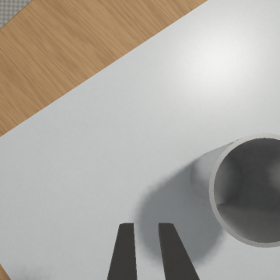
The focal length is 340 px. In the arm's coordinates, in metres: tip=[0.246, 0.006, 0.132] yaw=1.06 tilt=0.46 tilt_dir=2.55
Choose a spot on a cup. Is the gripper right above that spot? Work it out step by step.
Cup: pixel (259, 189)
Spot straight below the gripper: (125, 186)
Offset right in the picture ≈ 0.107 m
Offset up in the picture ≈ -0.001 m
Picture right, in the arm's axes = (cos(yaw), sin(yaw)) = (cos(1.06), sin(1.06)) = (0.489, 0.872)
Picture up, in the arm's axes = (-sin(yaw), cos(yaw)) = (-0.872, 0.489)
Move = offset right * picture right + offset up * picture up = 0.107 * (0.489, 0.872) + (-0.001) * (-0.872, 0.489) = (0.053, 0.093) m
Target = tip + move = (0.246, 0.006) + (0.053, 0.093) = (0.299, 0.099) m
Length of the move = sqrt(0.053^2 + 0.093^2) = 0.107 m
Lined up (within 0.02 m)? 0.107 >= 0.02, so no
